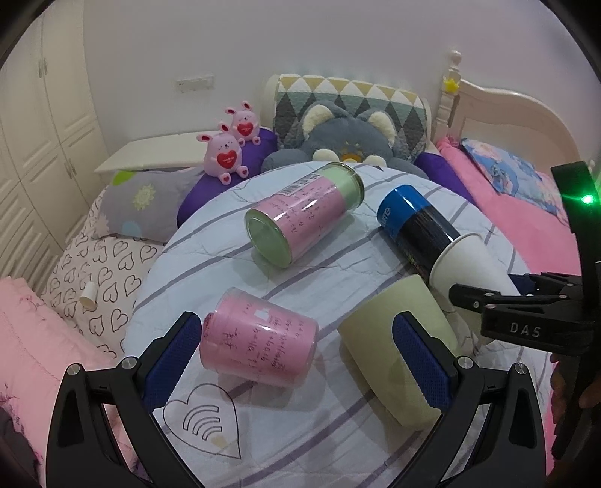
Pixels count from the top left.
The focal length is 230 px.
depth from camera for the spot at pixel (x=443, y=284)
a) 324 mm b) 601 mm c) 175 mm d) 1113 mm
c) 175 mm
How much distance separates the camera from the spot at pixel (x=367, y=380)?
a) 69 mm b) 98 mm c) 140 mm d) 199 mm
c) 140 mm
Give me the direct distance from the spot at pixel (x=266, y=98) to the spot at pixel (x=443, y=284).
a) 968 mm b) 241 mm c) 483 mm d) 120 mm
a) 968 mm
